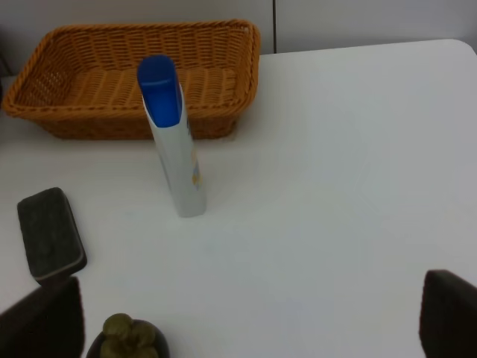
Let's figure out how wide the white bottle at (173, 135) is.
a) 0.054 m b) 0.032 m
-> b)
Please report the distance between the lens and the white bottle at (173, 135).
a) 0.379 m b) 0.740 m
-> a)
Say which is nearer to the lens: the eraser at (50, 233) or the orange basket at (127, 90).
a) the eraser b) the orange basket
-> a)
